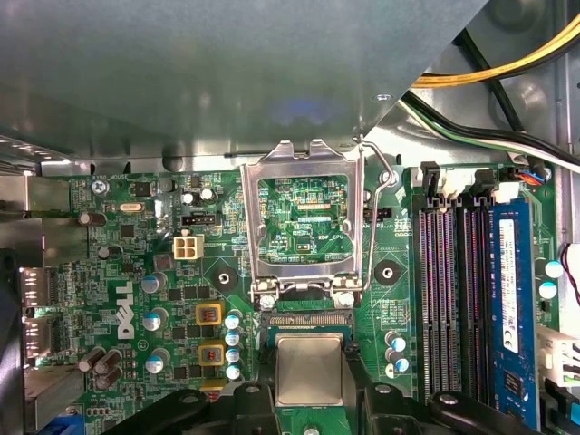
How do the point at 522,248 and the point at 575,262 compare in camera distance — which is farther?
the point at 575,262

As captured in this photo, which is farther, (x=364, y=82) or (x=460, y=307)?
(x=460, y=307)

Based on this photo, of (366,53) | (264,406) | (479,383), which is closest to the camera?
(366,53)

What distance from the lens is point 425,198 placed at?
156 millimetres

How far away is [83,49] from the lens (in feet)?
0.218

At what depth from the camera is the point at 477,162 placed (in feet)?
0.566

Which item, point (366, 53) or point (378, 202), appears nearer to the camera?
point (366, 53)

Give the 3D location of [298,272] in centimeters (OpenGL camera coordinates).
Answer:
(0.4, -2.2, -16.1)

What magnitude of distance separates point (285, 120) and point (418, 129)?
0.086 metres

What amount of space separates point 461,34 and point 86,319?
224 millimetres

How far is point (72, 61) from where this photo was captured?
71 mm

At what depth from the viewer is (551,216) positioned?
167 millimetres

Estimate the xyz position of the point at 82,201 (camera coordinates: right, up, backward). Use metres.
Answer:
(-0.096, 0.010, -0.165)

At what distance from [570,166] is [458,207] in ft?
0.167

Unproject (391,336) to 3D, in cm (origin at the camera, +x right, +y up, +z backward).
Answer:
(4.8, -5.3, -16.5)

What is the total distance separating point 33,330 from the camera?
6.23 inches

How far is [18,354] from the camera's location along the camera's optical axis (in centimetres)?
11.4

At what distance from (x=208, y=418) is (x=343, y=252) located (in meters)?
0.092

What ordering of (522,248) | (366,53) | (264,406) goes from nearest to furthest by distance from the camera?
(366,53), (264,406), (522,248)

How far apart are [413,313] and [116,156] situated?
15.5 centimetres

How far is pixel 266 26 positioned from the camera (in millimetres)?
61

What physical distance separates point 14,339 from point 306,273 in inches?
4.23

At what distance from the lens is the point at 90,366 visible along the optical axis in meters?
0.153
